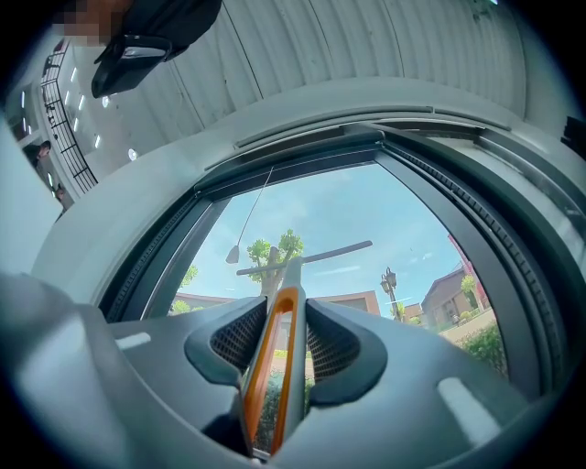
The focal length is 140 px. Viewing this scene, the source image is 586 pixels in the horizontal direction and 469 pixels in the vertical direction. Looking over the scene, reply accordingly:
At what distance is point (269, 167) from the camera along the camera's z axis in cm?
48.6

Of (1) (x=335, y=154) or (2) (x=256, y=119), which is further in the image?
(2) (x=256, y=119)

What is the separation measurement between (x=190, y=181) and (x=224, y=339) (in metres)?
0.780

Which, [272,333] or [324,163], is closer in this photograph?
[272,333]

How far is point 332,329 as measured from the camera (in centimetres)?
6.5

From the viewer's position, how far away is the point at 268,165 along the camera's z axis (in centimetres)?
48.6

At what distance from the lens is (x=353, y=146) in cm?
40.9

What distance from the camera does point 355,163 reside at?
457 mm

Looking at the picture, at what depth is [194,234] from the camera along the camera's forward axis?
1.715 ft

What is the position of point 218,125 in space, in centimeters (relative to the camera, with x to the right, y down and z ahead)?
(-66.0, -100.2, 101.3)

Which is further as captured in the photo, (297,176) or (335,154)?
(297,176)

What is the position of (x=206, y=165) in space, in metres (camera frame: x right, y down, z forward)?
(-0.492, -0.401, 0.705)

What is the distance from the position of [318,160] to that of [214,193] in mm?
472

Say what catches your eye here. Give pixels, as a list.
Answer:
- squeegee (293, 270)

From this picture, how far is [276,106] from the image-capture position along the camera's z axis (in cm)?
90.5

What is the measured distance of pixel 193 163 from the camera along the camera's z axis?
0.613 meters

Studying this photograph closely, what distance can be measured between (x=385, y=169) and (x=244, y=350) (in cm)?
56.4

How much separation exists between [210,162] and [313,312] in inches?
37.80
